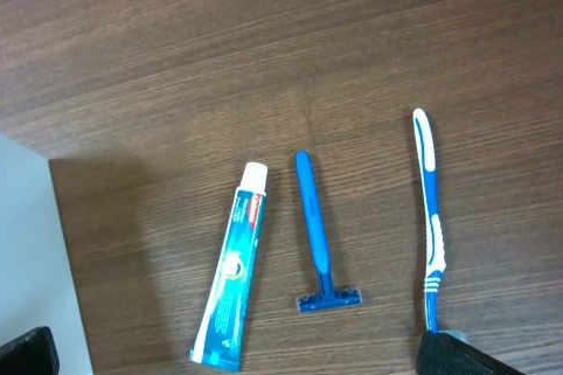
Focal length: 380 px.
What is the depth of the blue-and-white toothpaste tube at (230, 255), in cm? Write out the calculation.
Physical span: about 13.7 cm
Edge pixels: (214, 366), (244, 169)
Span in pixels = sqrt((244 - 214)^2 + (366 - 169)^2) = 199 px
Depth = focal length * physical span / span in pixels = 380 * 13.7 / 199 = 26.2 cm
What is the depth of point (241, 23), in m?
0.327
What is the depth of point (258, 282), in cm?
27.1
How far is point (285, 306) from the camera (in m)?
0.264
